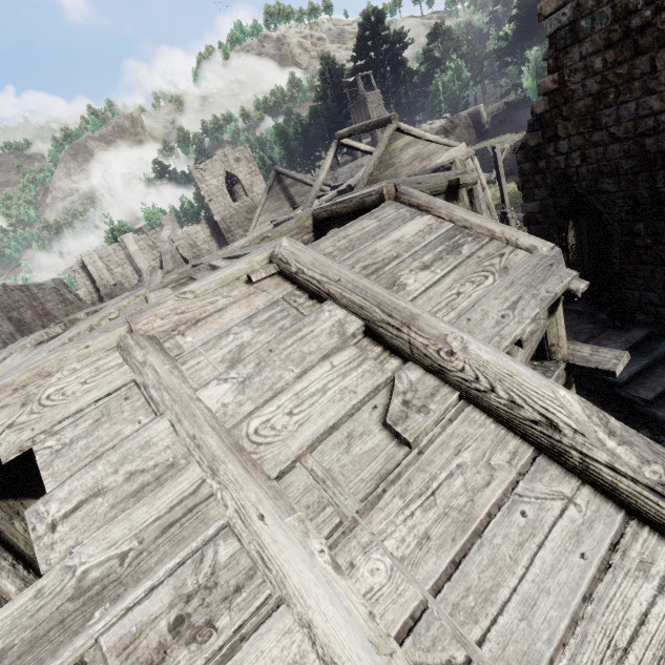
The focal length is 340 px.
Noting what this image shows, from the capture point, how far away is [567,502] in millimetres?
2379

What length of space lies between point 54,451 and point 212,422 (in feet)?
4.64

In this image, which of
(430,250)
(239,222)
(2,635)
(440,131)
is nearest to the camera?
(2,635)

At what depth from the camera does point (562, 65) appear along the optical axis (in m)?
8.79

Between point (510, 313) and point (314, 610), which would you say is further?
point (510, 313)

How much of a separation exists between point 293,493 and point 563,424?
2.09m

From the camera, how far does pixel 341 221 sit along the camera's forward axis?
6932mm

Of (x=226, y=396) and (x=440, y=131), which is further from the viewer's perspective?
(x=440, y=131)

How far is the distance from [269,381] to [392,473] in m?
1.36

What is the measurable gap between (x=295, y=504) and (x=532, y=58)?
1647 inches

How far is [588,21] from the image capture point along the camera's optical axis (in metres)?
7.91

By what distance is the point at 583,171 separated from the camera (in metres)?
9.57

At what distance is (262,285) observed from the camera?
14.1 ft

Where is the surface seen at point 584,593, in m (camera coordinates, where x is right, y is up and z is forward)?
(1.53, -1.58, 2.04)

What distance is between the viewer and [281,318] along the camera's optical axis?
386 cm

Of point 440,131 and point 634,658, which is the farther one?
point 440,131

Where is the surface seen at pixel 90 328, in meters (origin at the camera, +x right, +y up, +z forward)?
(-3.03, 0.06, 4.22)

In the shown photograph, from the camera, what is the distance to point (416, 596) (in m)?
2.09

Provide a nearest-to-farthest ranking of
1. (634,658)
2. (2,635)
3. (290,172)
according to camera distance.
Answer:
(634,658), (2,635), (290,172)

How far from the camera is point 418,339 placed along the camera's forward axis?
10.5 ft

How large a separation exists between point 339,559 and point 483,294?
312 centimetres

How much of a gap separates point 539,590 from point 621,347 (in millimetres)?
10295

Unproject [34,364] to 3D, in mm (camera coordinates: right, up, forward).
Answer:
(-2994, -313, 3368)
